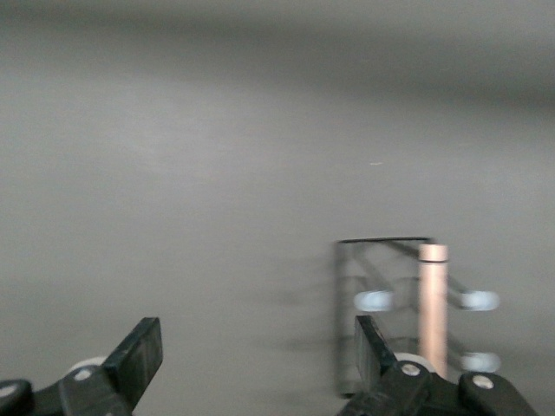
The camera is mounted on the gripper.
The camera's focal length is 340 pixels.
Estimate how far from the lens point <63, 63> is. [centimeters] Leave out the unit.
Answer: 50
What's the distance from my viewpoint to point <314, 314>? [centimeters] Leave out the unit.
Answer: 49
What is the depth value of point <160, 185>? [centimeters] Leave out the unit.
Answer: 50
I want the one farther from the camera, point <151, 371> or point <264, 177>.
Answer: point <264, 177>
What's the distance from my viewpoint to point <208, 78>? [centimeters] Leave out the unit.
Answer: 49
So how far away from us is point <450, 81> in this picture? [centimeters] Leave out the unit.
Answer: 48
